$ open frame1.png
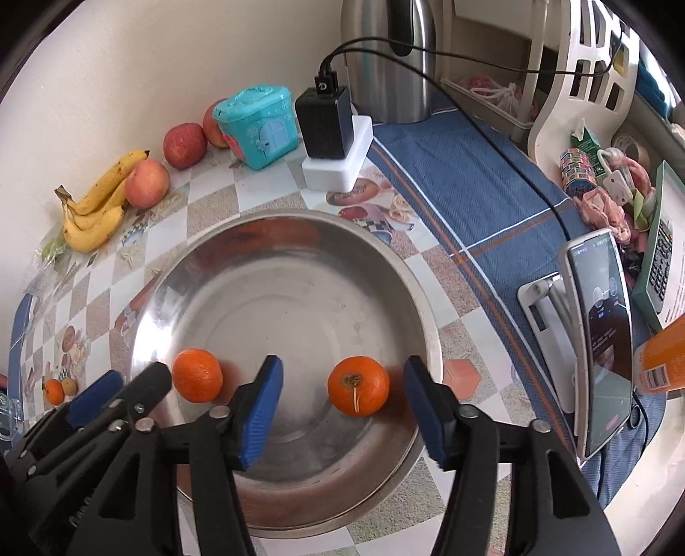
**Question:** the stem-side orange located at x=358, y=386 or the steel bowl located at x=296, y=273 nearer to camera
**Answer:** The stem-side orange

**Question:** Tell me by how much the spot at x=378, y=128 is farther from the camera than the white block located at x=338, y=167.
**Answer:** ~7.0 cm

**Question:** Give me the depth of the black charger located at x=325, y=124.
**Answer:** ~18.8 cm

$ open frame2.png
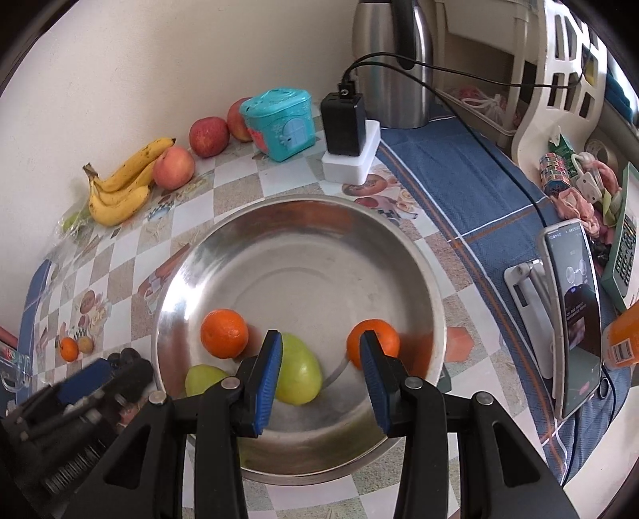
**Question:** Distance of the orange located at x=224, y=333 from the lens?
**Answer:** ~16.6 cm

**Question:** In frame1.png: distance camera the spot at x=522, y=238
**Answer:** ~20.0 cm

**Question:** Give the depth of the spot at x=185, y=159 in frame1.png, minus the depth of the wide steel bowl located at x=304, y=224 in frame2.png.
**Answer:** 7.1 cm

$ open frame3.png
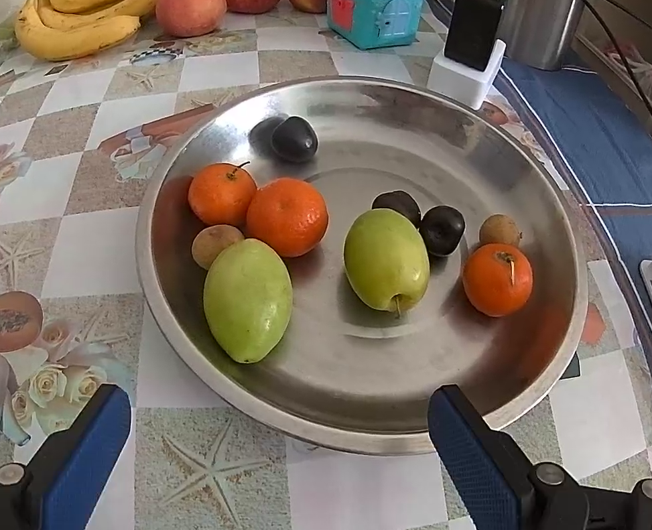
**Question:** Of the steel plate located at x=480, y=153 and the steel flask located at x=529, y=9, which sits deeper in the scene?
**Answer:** The steel flask

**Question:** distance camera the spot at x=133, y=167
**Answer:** ~24.6 cm

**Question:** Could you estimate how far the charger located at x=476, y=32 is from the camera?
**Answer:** ~26.9 cm

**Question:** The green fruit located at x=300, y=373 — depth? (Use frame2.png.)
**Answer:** ~14.6 cm

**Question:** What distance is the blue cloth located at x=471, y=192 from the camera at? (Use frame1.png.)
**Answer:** ~22.8 cm

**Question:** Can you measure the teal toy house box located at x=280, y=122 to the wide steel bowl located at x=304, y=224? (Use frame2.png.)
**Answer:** ~14.5 cm

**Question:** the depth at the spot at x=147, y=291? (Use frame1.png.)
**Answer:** ~22.6 cm

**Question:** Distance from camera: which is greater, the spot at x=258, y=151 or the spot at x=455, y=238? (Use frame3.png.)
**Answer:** The spot at x=258, y=151

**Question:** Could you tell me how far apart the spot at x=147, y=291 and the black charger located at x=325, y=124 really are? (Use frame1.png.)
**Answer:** ~24.1 cm

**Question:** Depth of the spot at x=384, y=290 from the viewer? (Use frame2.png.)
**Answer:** ~19.4 cm

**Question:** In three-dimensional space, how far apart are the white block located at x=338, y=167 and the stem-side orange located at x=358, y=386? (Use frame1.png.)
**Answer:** ~18.8 cm

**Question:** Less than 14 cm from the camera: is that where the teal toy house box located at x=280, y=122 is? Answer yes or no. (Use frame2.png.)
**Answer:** No

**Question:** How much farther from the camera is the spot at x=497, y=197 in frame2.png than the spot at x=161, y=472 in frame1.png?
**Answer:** 17.9 cm

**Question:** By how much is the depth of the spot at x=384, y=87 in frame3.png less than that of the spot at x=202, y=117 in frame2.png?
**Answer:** 10.1 cm

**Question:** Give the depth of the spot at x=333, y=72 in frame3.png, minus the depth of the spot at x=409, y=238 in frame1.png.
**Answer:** 11.1 cm

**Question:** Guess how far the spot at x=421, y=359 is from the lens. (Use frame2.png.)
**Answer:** ~14.5 cm

